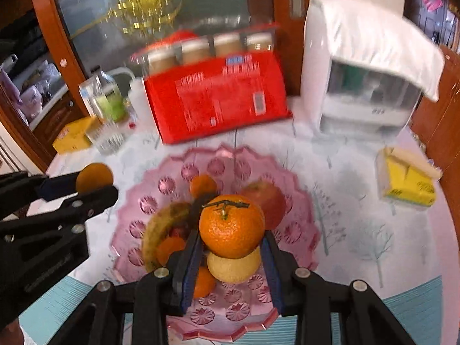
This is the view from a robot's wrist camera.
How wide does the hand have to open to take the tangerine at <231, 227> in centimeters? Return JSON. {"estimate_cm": 3.8}
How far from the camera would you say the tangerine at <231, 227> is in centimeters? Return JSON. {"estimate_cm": 10.4}
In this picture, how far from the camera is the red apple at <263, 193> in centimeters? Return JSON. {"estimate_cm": 23.5}
